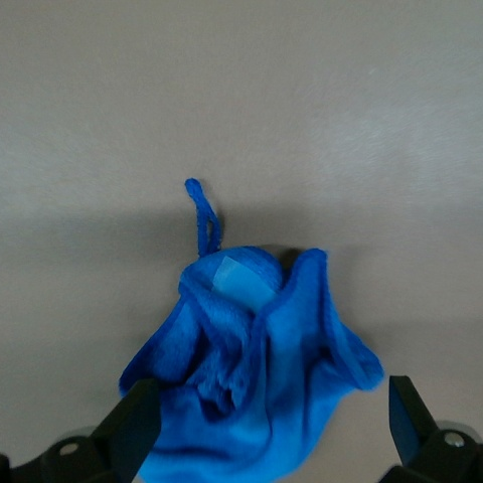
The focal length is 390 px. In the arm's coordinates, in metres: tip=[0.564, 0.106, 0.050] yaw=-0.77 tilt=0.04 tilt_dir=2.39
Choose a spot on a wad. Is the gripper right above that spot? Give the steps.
Wad: pixel (247, 378)
Going straight down, the gripper lands at: (280, 355)
Error right in the picture ≈ -0.016 m
Error up in the picture ≈ -0.010 m
Picture right, in the arm's axes = (cos(yaw), sin(yaw)) = (cos(-0.77), sin(-0.77)) = (0.718, -0.696)
Picture up, in the arm's axes = (-sin(yaw), cos(yaw)) = (0.696, 0.718)
Move = error right × picture right + error up × picture up = -0.016 × (0.718, -0.696) + (-0.010) × (0.696, 0.718) = (-0.018, 0.004) m
Target = tip + move = (0.564, 0.106) + (-0.018, 0.004) = (0.546, 0.110) m
Length of the move = √((-0.018)² + 0.004²) = 0.018 m
Lined up (within 0.02 m)? 0.018 < 0.02, so yes
